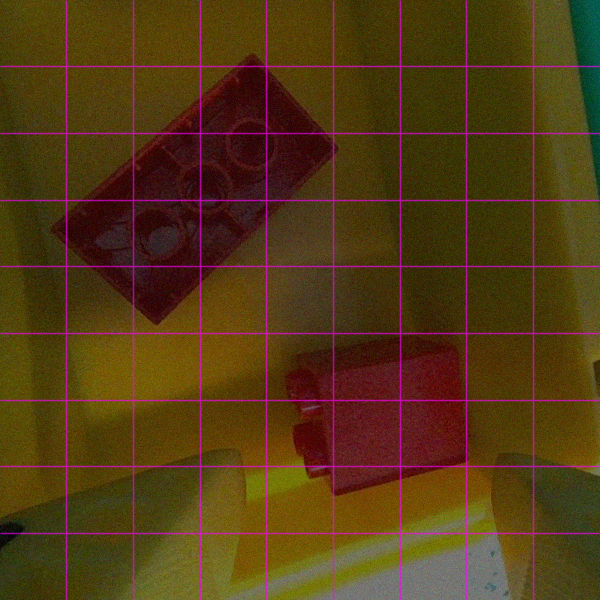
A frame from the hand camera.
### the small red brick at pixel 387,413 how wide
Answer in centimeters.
4.6 centimeters

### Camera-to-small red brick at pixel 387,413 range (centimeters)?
12.3 centimeters

